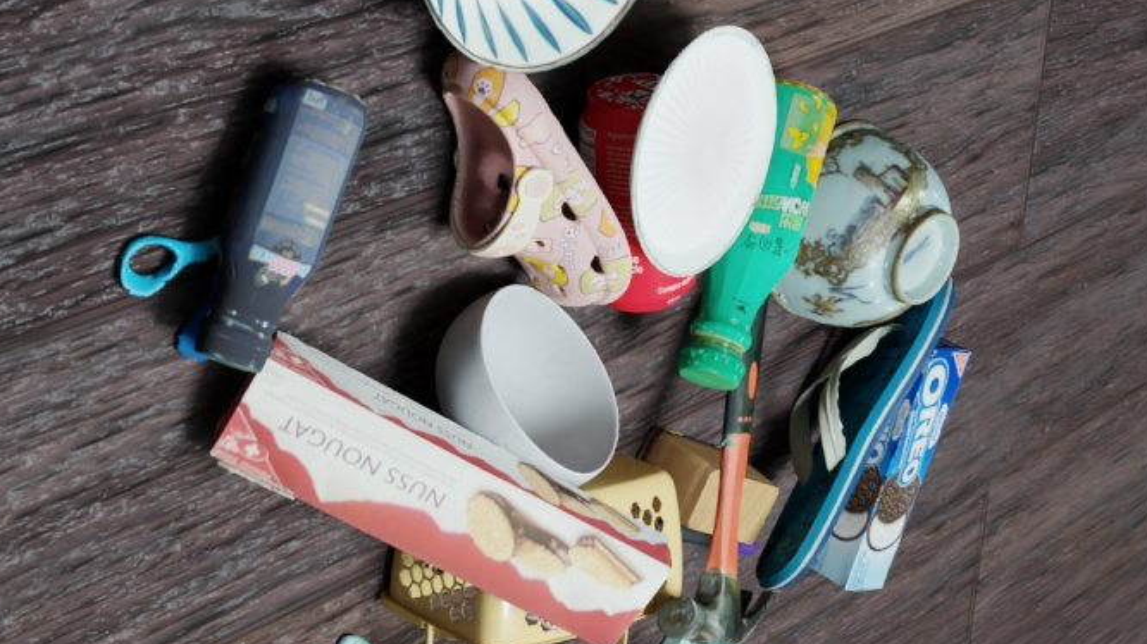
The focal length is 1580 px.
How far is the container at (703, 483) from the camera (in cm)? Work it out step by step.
Edge pixels: (641, 453), (773, 507)
Actual size: about 10.9 cm
Size in the image = sqrt((773 - 641)^2 + (507 - 453)^2) = 143 px
Distance from the camera = focal length * actual size / size in the image = 1580 * 10.9 / 143 = 120.4 cm
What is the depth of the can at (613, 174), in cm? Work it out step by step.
Edge pixels: (611, 76), (655, 312)
Actual size: about 15.6 cm
Size in the image = sqrt((655 - 611)^2 + (312 - 76)^2) = 240 px
Distance from the camera = focal length * actual size / size in the image = 1580 * 15.6 / 240 = 102.7 cm
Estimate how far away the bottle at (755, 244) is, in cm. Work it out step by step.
Edge pixels: (816, 89), (706, 388)
Actual size: about 21.7 cm
Size in the image = sqrt((816 - 706)^2 + (388 - 89)^2) = 319 px
Distance from the camera = focal length * actual size / size in the image = 1580 * 21.7 / 319 = 107.5 cm
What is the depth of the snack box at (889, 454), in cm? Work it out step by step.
Edge pixels: (959, 346), (843, 590)
Actual size: about 23.2 cm
Size in the image = sqrt((959 - 843)^2 + (590 - 346)^2) = 270 px
Distance from the camera = focal length * actual size / size in the image = 1580 * 23.2 / 270 = 135.8 cm
